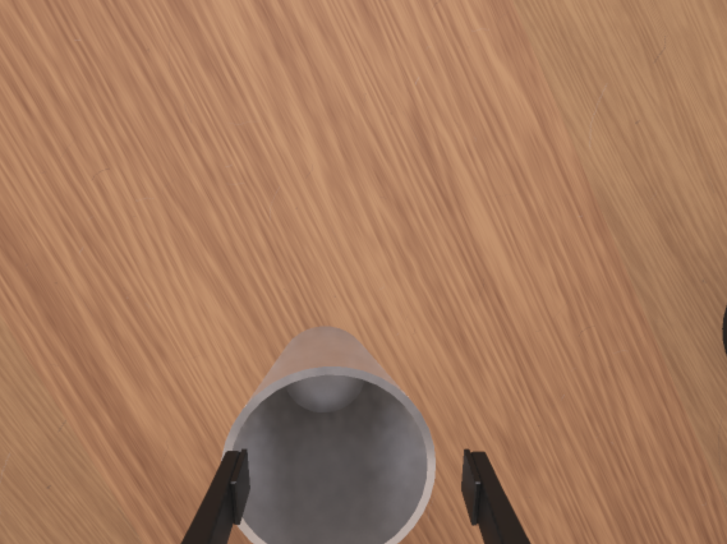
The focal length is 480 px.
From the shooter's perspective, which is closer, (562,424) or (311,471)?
(311,471)

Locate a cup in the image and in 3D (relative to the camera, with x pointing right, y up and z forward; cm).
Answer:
(331, 455), at (-1.6, -9.0, 23.2)

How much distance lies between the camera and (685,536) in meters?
0.31

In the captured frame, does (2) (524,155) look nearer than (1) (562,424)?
Yes

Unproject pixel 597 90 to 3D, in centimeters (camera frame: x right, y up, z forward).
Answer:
(13.1, 10.2, 27.1)

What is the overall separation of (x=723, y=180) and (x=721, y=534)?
224mm

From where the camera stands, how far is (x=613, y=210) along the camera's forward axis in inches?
11.01

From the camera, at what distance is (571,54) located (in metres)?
0.27

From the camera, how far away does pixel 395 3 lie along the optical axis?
0.25 m

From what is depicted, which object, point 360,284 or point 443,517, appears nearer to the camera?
point 360,284

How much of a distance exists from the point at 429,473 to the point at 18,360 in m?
0.23

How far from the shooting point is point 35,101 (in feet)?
0.79

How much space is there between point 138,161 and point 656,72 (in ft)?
0.95

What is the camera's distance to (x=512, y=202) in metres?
0.27

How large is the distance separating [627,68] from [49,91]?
0.31 m

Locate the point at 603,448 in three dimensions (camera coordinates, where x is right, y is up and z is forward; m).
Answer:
(0.147, -0.109, 0.296)

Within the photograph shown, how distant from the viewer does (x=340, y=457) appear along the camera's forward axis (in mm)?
229

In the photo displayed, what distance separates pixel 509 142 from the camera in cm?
26.8
